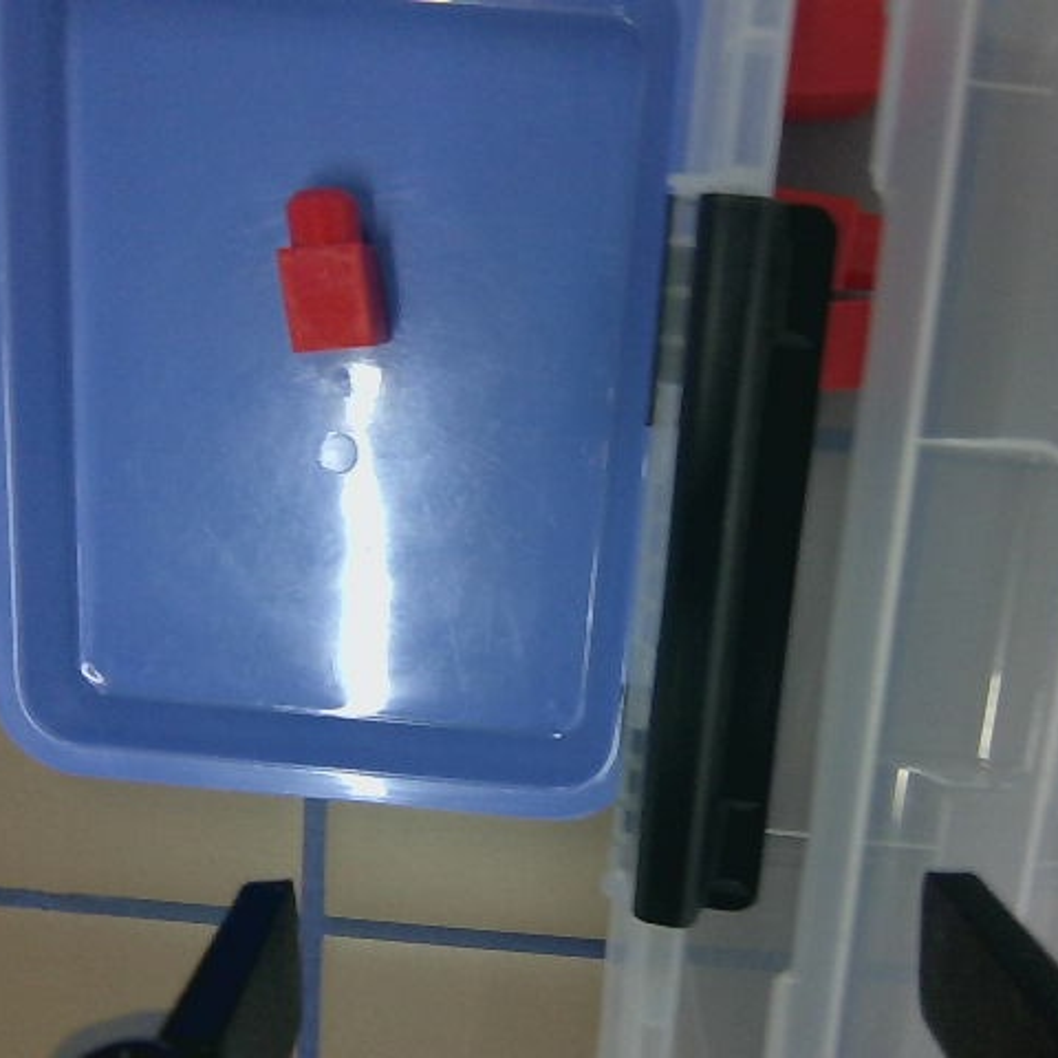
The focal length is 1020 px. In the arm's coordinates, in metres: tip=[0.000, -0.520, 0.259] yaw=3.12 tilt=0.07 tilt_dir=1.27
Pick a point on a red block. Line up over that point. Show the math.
Red block: pixel (329, 274)
Going straight down, the gripper lands at: (571, 554)
Gap right in the picture ≈ -0.086 m
Gap up in the picture ≈ 0.112 m
Picture right, in the arm's axes = (cos(yaw), sin(yaw)) = (cos(3.12), sin(3.12)) = (-1.000, 0.022)
Picture up, in the arm's axes = (-sin(yaw), cos(yaw)) = (-0.022, -1.000)
Move = gap right × picture right + gap up × picture up = -0.086 × (-1.000, 0.022) + 0.112 × (-0.022, -1.000) = (0.084, -0.114) m
Target = tip + move = (0.000, -0.520) + (0.084, -0.114) = (0.084, -0.634) m
Distance to move = √(0.084² + (-0.114)²) = 0.142 m
Lined up before the move (within 0.02 m)? 0.142 ≥ 0.02, so no
